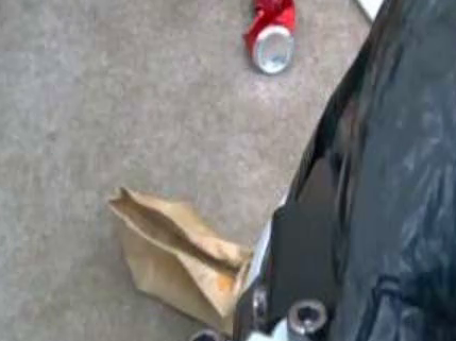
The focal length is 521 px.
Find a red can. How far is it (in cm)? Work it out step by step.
Position in the image: (269, 18)
Endpoints: (252, 19), (296, 24)
Apparent size = sqrt((296 - 252)**2 + (24 - 19)**2) = 44 px
Actual size ~ 6.0 cm
Depth = focal length * actual size / apparent size = 521 * 6.0 / 44 = 71.0 cm
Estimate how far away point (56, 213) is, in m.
0.562
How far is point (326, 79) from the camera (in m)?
0.701
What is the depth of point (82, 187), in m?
0.579
